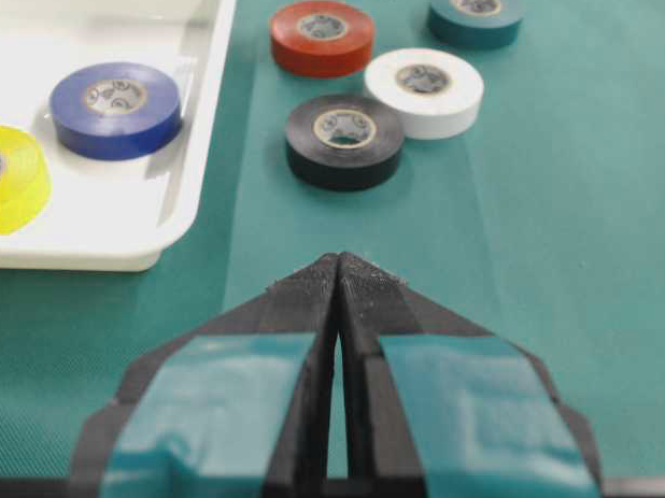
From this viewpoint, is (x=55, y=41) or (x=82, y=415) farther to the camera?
(x=55, y=41)

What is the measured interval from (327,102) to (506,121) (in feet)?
0.40

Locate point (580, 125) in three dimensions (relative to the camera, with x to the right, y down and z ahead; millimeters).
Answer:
(165, -82, 459)

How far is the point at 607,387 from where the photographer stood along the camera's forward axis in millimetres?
316

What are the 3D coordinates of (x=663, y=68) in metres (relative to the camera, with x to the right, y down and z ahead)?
(0.248, -0.136, 0.516)

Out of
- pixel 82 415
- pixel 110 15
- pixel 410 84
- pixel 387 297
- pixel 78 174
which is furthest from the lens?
pixel 110 15

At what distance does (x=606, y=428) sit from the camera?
30.2cm

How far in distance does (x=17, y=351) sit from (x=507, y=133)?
0.32 m

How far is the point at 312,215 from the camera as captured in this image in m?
0.38

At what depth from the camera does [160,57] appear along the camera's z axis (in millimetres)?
486

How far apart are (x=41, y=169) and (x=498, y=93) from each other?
0.995 feet

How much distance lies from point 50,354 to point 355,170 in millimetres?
188

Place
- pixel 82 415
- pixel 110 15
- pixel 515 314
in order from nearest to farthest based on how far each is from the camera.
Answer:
pixel 82 415, pixel 515 314, pixel 110 15

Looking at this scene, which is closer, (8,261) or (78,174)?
(8,261)

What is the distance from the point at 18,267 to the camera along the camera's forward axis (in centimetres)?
33.3

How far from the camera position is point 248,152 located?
16.50 inches

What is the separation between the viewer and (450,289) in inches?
13.85

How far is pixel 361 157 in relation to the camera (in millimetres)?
396

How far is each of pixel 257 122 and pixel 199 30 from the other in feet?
0.40

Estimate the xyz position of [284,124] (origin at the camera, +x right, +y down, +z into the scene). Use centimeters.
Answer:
(-3.1, -8.0, 44.1)

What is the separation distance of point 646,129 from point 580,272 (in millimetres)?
153

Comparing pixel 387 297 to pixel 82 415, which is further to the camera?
pixel 82 415

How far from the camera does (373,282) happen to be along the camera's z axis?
0.12m
